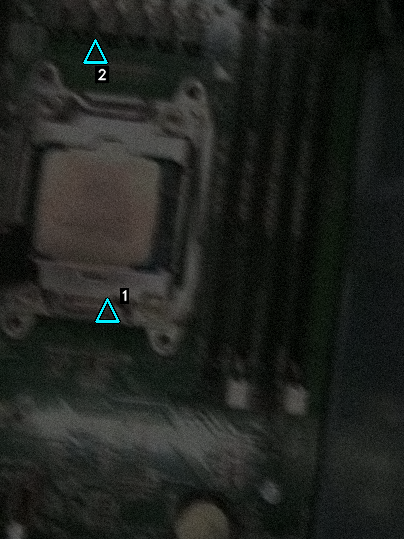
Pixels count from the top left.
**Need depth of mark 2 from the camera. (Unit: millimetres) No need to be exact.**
219 mm.

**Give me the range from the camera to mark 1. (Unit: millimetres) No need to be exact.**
That's 219 mm.

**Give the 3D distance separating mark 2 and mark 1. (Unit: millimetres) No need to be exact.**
Estimated: 96 mm.

